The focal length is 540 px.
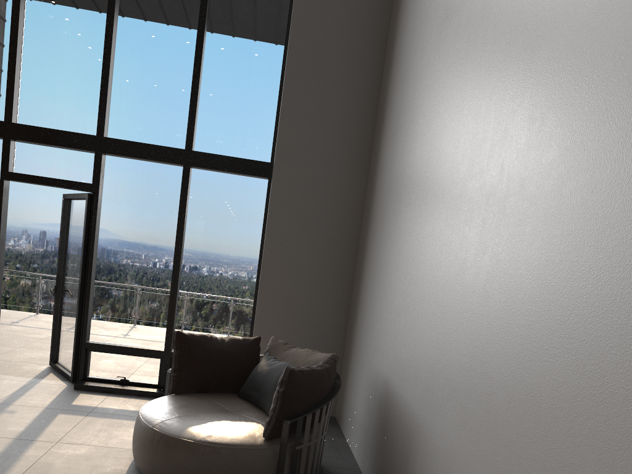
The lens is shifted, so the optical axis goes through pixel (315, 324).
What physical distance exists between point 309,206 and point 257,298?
42.8 inches

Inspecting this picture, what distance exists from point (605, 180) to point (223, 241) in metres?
4.44

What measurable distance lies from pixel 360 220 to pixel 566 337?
395 centimetres

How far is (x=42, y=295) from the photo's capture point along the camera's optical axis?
992 centimetres

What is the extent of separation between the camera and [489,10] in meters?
2.71

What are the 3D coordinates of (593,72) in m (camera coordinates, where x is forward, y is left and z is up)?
(1.74, -0.89, 0.81)

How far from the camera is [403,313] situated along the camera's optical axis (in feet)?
11.8

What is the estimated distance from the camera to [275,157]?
5.33 meters

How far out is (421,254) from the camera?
3.36 meters

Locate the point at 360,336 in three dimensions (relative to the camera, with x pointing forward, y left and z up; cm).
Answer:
(489, -40, -11)

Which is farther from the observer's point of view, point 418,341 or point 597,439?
point 418,341

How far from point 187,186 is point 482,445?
4.23 meters

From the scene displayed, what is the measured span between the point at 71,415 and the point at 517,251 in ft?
13.1

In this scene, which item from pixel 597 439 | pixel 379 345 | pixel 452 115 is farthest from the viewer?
pixel 379 345

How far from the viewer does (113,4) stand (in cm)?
516

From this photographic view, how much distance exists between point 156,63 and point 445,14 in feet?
10.3

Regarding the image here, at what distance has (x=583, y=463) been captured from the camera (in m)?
1.55

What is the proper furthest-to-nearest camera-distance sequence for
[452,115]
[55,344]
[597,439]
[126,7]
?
[55,344], [126,7], [452,115], [597,439]

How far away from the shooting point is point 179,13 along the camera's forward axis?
5.33 meters

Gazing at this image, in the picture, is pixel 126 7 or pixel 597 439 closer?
pixel 597 439

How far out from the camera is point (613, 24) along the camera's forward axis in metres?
1.66

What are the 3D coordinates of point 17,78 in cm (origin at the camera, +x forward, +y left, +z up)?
(520, 287, 238)

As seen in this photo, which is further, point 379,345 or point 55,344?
point 55,344
